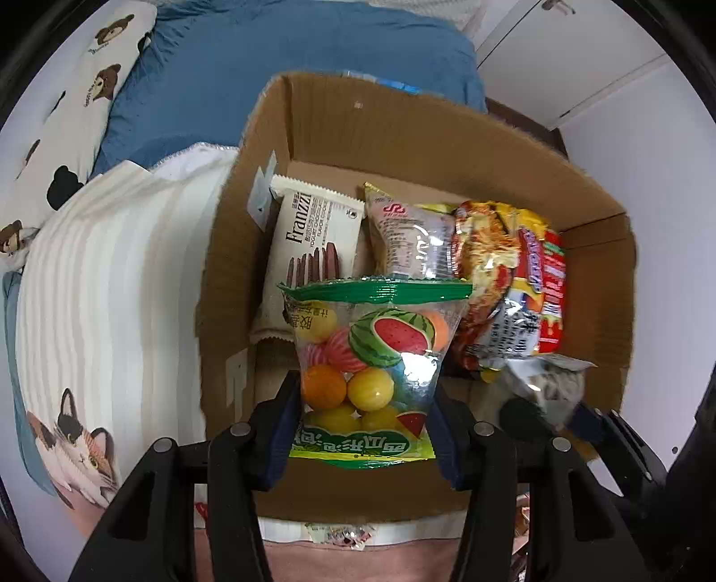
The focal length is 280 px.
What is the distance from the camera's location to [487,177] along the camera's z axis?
0.190m

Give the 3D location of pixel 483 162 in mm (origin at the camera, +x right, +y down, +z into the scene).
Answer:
(94, -105, 172)

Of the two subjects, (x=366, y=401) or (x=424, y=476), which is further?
(x=424, y=476)

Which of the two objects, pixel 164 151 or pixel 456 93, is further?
pixel 456 93

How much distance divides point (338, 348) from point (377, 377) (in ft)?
0.056

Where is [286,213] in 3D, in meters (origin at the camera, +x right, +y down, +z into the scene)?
(-0.045, -0.057, 0.164)

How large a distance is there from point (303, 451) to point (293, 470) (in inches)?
2.69

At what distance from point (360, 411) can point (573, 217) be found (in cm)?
27.5

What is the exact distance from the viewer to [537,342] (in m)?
0.204

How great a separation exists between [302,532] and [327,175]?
33.9cm

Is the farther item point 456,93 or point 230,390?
point 456,93

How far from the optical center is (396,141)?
16.9cm

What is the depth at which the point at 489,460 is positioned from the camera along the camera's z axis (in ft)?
0.205

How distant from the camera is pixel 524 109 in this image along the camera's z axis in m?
1.229

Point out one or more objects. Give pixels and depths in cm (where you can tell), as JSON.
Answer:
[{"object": "open cardboard box", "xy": [402, 121], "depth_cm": 14.6}, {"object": "white Franzzi wafer pack", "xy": [313, 242], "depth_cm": 17.7}, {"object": "white striped cat-print blanket", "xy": [112, 291]}, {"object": "clear biscuit pack", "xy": [411, 242]}, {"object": "bear-print pillow", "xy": [67, 112]}, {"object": "blue quilt", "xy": [268, 67]}]

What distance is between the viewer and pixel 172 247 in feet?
0.603

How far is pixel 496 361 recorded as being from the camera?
209 mm

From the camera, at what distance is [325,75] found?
11.1cm
